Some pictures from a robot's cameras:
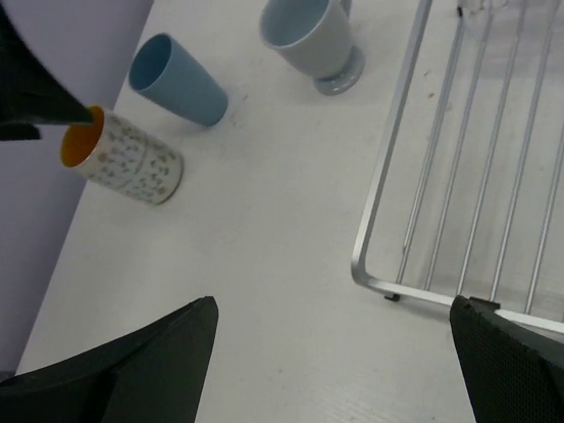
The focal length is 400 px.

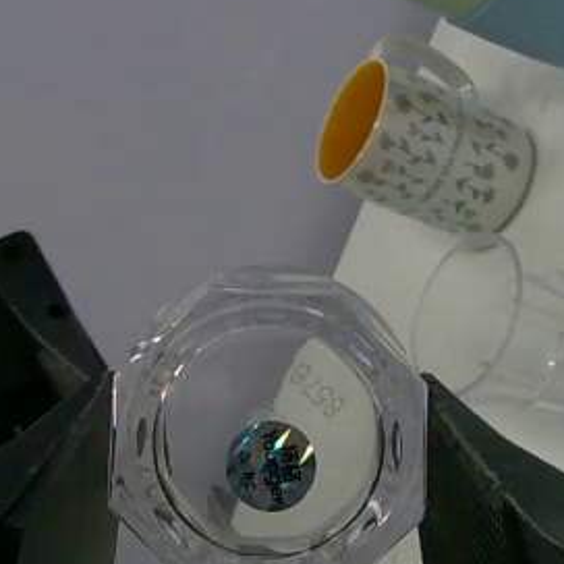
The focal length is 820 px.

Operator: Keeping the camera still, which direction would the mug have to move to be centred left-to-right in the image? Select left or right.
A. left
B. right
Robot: A.
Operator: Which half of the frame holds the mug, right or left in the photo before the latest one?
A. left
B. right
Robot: A.
